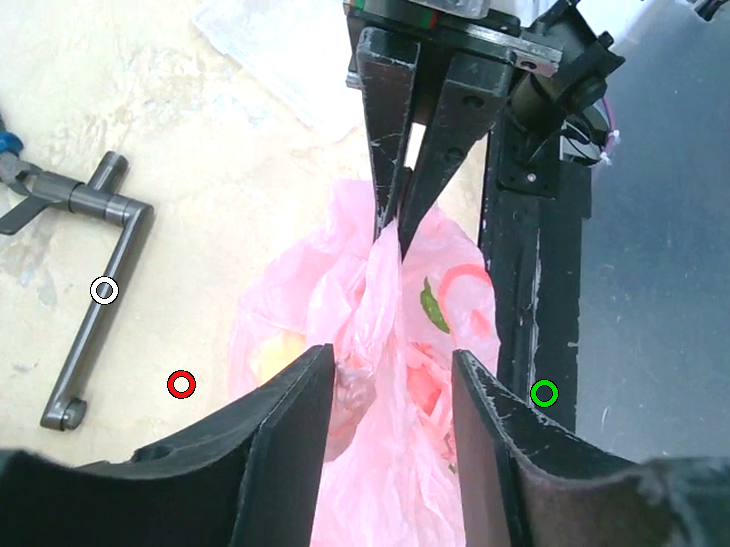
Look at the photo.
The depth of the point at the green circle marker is 46 cm.
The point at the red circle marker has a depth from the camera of 43 cm.
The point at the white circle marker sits 42 cm from the camera.
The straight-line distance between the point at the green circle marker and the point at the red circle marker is 33 cm.
